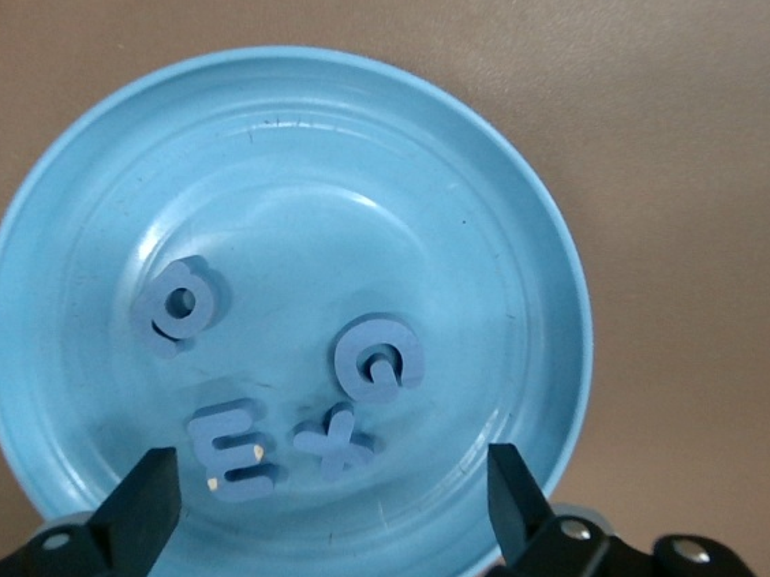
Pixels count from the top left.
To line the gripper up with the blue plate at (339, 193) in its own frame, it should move 0.1 cm right and 8.1 cm up.
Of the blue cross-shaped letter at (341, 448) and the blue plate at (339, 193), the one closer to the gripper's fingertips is the blue cross-shaped letter.
